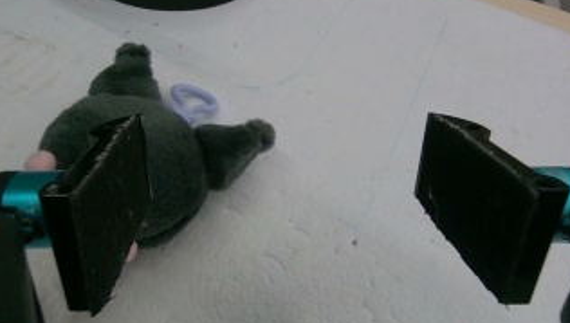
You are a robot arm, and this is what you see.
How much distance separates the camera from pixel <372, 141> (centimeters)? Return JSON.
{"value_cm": 22.4}
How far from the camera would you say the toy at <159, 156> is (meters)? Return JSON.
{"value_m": 0.142}
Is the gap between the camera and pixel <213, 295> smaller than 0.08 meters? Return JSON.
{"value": false}
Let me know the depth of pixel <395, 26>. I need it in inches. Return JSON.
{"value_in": 11.6}
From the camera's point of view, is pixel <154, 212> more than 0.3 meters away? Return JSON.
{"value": false}
